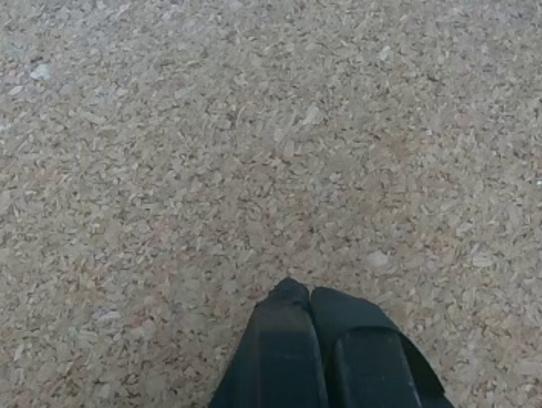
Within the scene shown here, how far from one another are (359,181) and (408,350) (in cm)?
4.8

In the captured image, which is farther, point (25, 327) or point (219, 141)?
point (219, 141)

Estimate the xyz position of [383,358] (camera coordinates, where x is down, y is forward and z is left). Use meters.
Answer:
(0.019, 0.074, -0.014)

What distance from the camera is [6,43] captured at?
142 millimetres

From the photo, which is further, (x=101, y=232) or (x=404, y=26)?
(x=404, y=26)

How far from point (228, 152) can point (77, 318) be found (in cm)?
4.5

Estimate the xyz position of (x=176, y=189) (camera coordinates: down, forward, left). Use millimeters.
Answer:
(-3, 120, 19)

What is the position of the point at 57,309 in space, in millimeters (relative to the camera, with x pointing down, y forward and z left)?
(19, 106, 38)

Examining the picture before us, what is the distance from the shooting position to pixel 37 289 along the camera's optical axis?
0.355 feet

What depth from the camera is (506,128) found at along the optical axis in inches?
5.14

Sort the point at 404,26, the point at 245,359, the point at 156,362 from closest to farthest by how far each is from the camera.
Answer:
the point at 245,359 < the point at 156,362 < the point at 404,26

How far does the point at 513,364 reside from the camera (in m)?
0.102

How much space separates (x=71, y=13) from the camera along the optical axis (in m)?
0.148

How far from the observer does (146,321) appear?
0.345ft

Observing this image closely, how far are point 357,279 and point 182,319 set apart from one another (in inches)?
1.27

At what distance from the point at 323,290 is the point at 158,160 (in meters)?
0.044

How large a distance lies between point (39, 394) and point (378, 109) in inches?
3.46

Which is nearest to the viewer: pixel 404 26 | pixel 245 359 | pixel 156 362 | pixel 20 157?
pixel 245 359

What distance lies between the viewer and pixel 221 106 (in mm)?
132

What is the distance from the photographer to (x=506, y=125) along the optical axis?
0.131 meters

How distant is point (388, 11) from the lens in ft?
0.490

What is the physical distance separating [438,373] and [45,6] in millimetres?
123
